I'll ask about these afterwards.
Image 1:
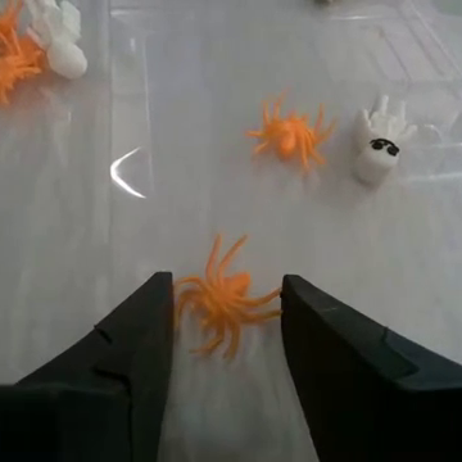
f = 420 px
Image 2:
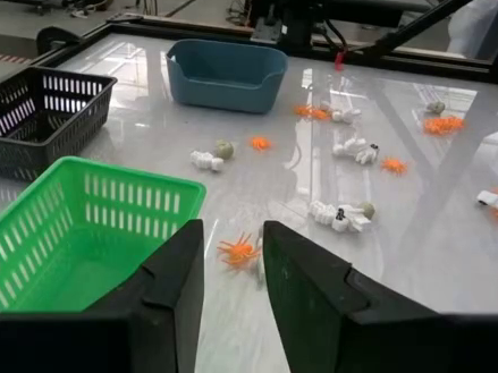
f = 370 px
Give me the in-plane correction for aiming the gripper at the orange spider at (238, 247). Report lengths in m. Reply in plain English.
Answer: Adjust 0.02 metres to the right and 0.09 metres down.
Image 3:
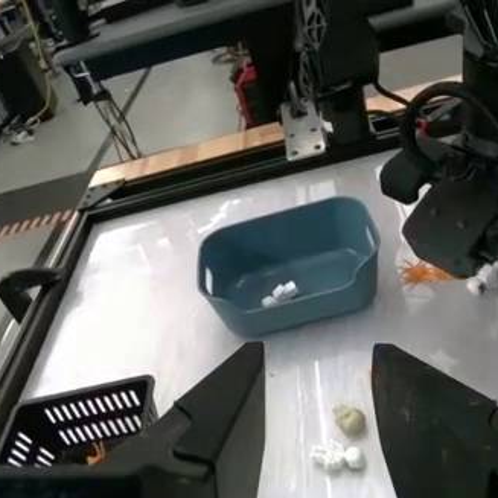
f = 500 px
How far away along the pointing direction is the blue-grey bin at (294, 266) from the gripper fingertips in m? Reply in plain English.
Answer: 0.36 metres along the approach axis.
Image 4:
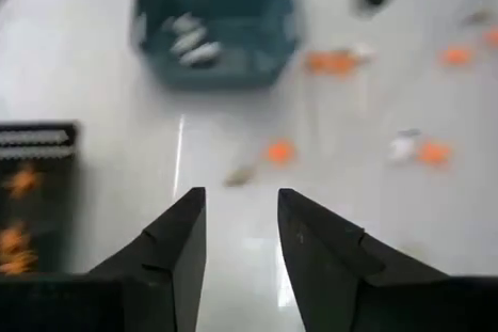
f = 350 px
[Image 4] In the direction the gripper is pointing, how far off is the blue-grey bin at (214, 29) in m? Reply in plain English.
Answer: Around 0.30 metres to go.
